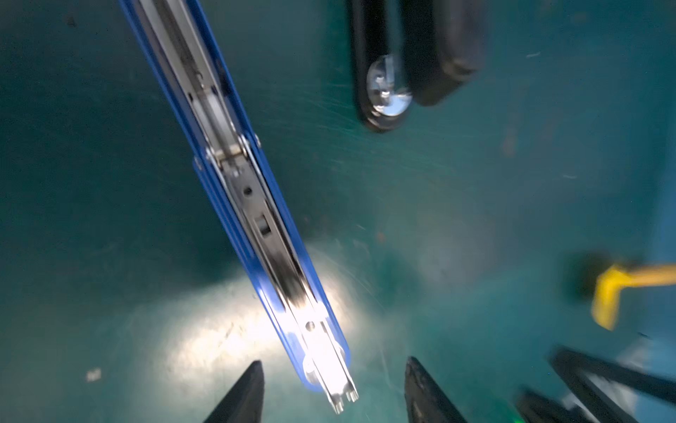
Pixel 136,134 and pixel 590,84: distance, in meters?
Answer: It comes to 0.349 m.
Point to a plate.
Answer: This image doesn't seem to have a plate in it.
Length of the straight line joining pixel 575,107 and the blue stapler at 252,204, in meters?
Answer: Approximately 0.293 m.
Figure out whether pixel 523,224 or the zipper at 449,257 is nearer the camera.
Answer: I'd need a view that shows the zipper, and this one doesn't.
